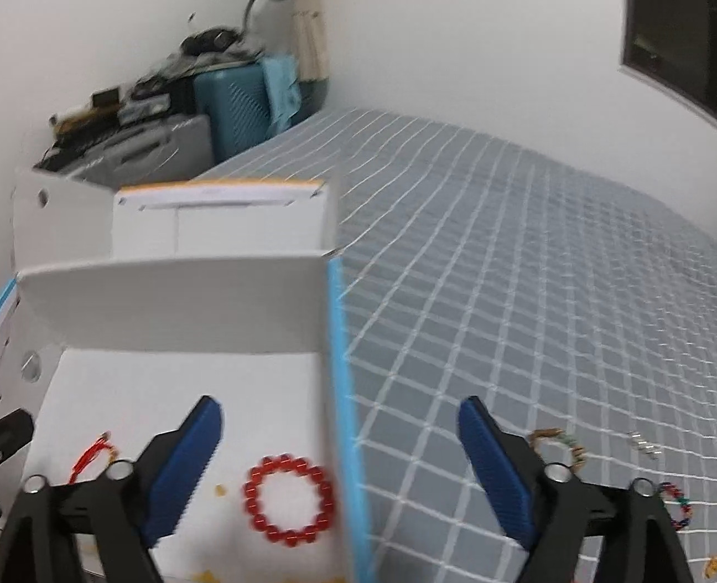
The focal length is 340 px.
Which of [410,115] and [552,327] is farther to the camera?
[410,115]

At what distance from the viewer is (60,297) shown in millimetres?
243

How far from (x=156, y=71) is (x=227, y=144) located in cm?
33.4

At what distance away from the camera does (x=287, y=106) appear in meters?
0.943

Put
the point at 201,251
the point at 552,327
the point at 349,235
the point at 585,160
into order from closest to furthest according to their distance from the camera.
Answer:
the point at 552,327 < the point at 201,251 < the point at 349,235 < the point at 585,160

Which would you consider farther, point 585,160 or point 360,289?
point 585,160

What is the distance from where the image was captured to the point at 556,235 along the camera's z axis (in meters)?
0.623

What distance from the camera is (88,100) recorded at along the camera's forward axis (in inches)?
22.05

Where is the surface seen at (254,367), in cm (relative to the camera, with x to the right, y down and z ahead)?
(-10.1, 7.4, 31.6)

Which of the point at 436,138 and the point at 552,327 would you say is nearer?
the point at 552,327

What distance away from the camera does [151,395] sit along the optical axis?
275mm

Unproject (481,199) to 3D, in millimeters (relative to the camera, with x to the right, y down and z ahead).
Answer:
(272, -205, 705)

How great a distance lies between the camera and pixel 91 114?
1.833 feet

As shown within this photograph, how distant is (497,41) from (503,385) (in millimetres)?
1005

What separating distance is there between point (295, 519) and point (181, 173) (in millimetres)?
809

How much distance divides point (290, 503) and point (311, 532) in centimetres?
3.0

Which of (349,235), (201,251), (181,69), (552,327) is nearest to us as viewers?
(552,327)

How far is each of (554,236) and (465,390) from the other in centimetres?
47.7

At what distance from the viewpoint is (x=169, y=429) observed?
0.831 feet

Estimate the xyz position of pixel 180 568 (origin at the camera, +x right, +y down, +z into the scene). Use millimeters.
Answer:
(-132, 206, 165)

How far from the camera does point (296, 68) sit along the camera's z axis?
3.047ft

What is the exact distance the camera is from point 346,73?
1.037m

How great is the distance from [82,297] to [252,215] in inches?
10.59
